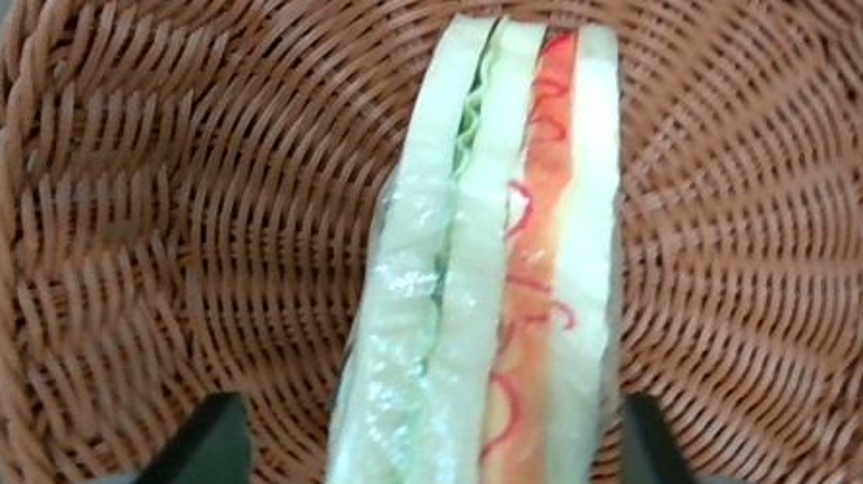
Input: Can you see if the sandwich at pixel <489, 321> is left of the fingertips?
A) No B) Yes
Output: A
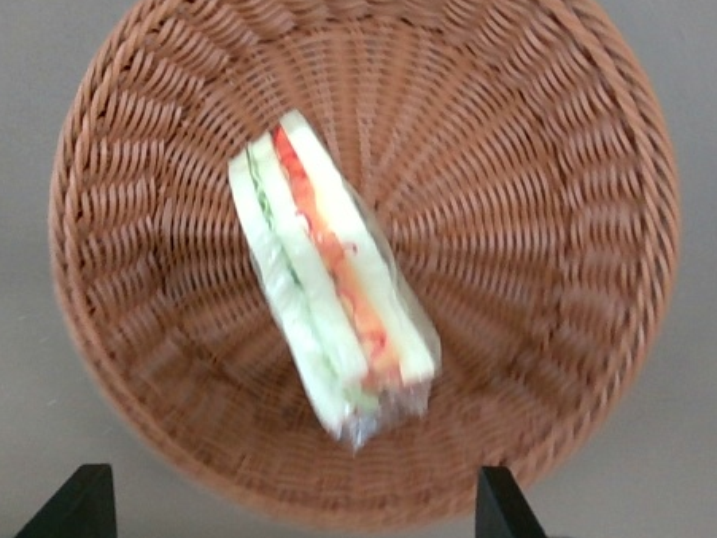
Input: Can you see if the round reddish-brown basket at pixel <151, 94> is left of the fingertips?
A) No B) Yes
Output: B
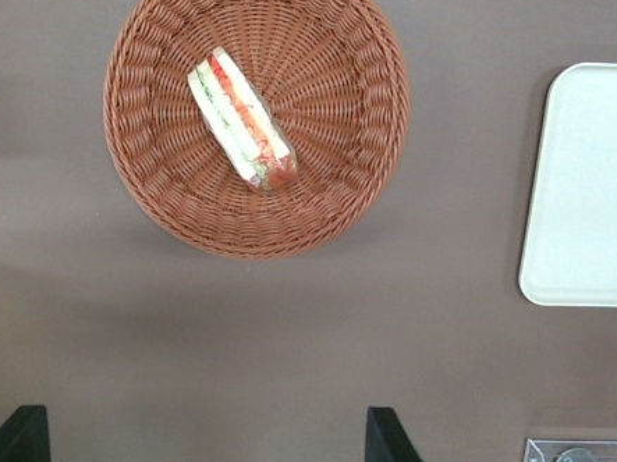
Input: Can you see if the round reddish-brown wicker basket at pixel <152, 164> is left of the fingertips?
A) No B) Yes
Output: B
